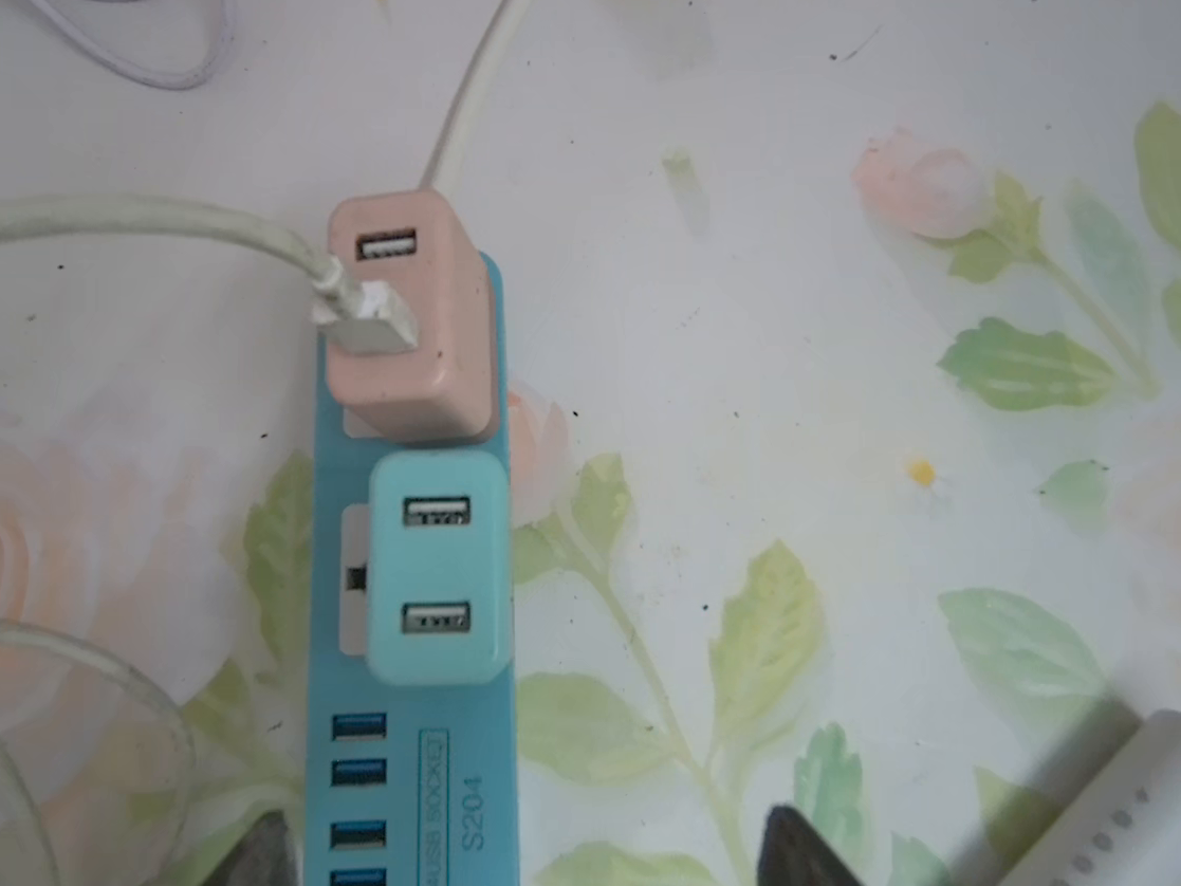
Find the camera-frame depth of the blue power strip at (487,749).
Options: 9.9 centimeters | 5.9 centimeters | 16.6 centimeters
16.6 centimeters
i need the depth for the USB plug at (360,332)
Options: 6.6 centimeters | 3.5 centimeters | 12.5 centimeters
12.5 centimeters
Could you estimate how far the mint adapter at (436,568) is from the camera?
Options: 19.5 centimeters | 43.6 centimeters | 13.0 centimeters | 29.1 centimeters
13.0 centimeters
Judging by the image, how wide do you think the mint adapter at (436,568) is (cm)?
2.6 centimeters
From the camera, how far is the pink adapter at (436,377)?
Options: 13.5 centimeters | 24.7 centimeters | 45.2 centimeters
13.5 centimeters
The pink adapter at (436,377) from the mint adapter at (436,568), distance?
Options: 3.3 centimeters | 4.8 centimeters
3.3 centimeters
